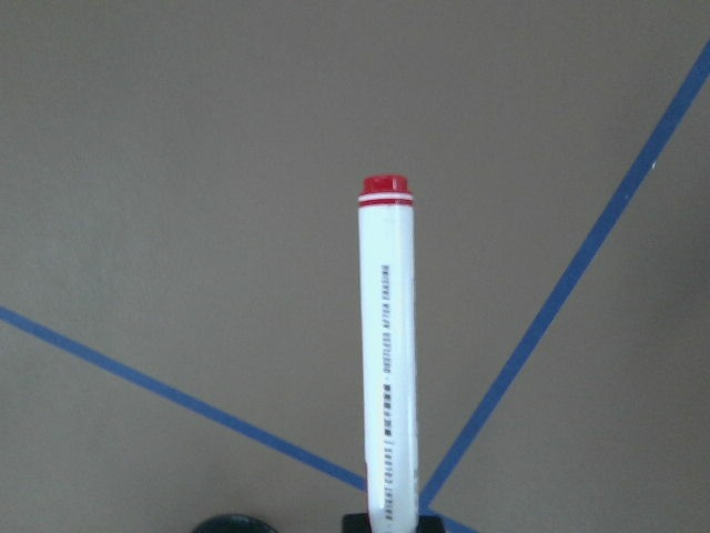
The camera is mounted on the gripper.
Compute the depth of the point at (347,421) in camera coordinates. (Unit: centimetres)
That's 34.1 centimetres.
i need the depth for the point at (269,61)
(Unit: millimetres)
281 millimetres or so.
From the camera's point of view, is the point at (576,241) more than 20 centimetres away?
Yes.
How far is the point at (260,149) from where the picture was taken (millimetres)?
The depth is 295 millimetres.
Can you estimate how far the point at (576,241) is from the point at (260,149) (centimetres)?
That's roughly 19.0 centimetres.
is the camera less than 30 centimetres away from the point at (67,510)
No.
